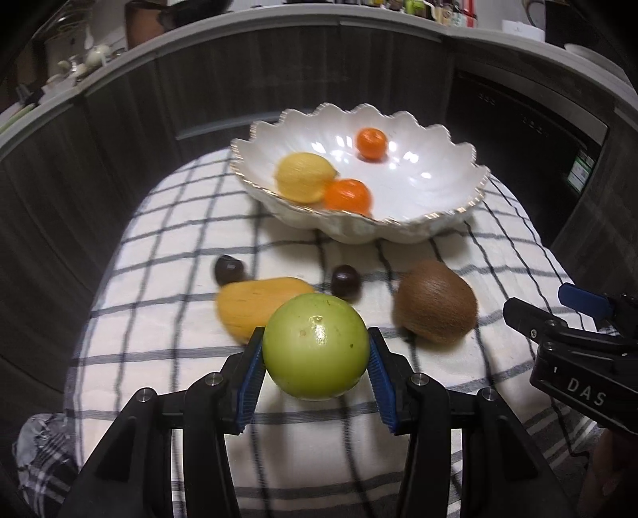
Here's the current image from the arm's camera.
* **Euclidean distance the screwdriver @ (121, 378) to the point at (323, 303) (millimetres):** Not in view.
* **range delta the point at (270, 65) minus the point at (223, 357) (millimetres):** 393
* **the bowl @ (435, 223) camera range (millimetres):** 162
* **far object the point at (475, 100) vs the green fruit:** point at (475, 100)
